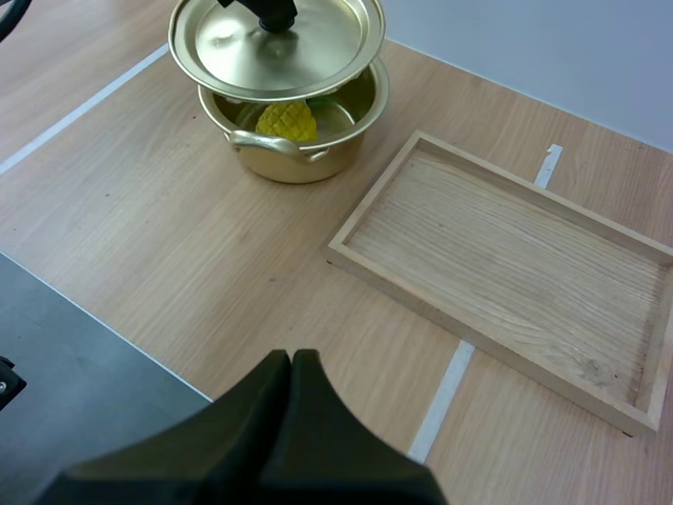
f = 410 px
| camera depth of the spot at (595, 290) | 335 millimetres |
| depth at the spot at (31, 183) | 374 millimetres |
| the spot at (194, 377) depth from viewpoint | 296 millimetres |
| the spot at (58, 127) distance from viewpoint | 410 millimetres |
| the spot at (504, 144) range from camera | 425 millimetres |
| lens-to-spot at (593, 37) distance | 389 millimetres |
